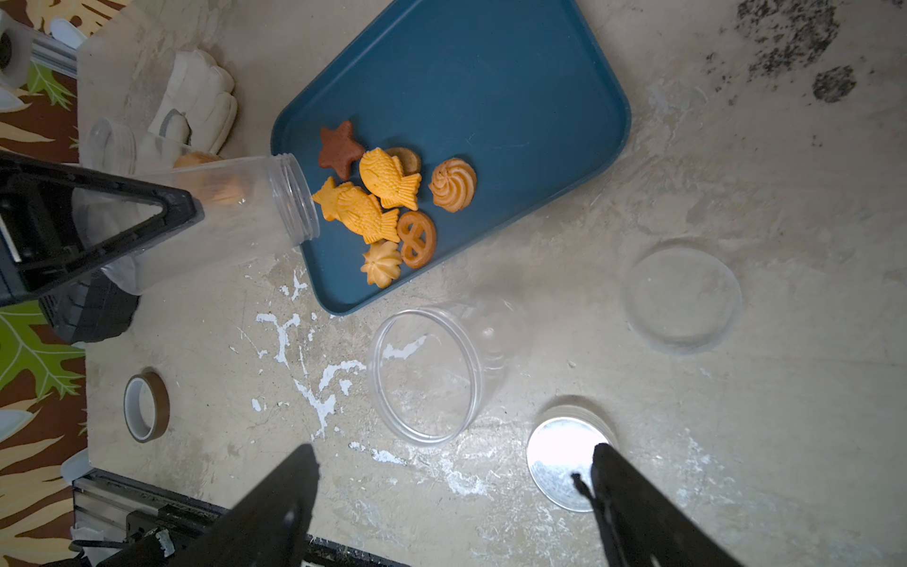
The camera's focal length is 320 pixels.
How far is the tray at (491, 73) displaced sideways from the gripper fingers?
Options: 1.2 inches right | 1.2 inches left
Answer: 1.2 inches right
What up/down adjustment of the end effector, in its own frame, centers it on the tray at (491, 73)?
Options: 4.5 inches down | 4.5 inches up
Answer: 4.5 inches up
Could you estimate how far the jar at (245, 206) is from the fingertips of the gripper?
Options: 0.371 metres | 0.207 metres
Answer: 0.207 metres
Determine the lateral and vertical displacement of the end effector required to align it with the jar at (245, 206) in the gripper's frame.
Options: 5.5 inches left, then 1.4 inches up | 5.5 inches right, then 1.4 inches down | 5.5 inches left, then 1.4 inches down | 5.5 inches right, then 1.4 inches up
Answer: 5.5 inches left, then 1.4 inches up
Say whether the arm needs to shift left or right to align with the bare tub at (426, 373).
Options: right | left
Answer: left
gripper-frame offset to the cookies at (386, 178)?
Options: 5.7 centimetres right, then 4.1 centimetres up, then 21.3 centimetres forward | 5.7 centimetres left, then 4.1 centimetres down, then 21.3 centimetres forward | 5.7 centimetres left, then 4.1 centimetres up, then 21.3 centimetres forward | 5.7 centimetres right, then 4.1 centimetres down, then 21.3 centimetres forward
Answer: 5.7 centimetres left, then 4.1 centimetres up, then 21.3 centimetres forward
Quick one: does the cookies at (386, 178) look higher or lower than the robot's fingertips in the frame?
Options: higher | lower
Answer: higher
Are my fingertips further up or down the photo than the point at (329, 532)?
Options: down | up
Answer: up
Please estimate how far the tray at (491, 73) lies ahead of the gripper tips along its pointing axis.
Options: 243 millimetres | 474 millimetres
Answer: 243 millimetres
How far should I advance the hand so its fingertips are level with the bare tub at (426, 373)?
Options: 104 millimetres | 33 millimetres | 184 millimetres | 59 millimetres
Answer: 59 millimetres
